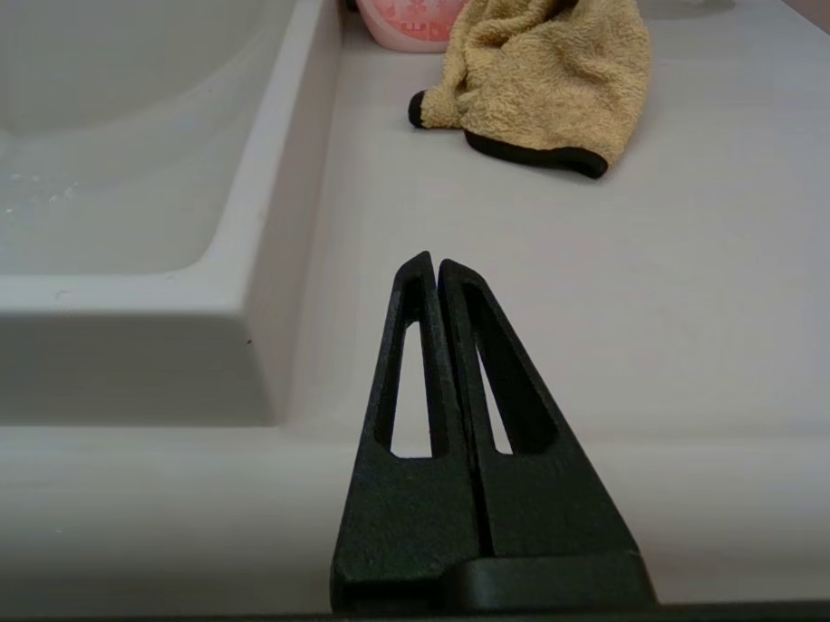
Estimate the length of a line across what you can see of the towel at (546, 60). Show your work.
True size ≈ 12.0 cm
Edges: (454, 28), (645, 96)
Apparent size = √((645 - 454)² + (96 - 28)²) = 203 px
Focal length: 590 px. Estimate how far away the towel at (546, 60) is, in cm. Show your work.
Distance = focal length · true size / apparent size = 590 · 12.0 / 203 = 34.9 cm
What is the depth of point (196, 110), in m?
0.405
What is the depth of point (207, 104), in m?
0.401
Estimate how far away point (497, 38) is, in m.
0.342
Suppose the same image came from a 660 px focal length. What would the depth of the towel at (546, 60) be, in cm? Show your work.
Distance = focal length · true size / apparent size = 660 · 12.0 / 203 = 39.0 cm
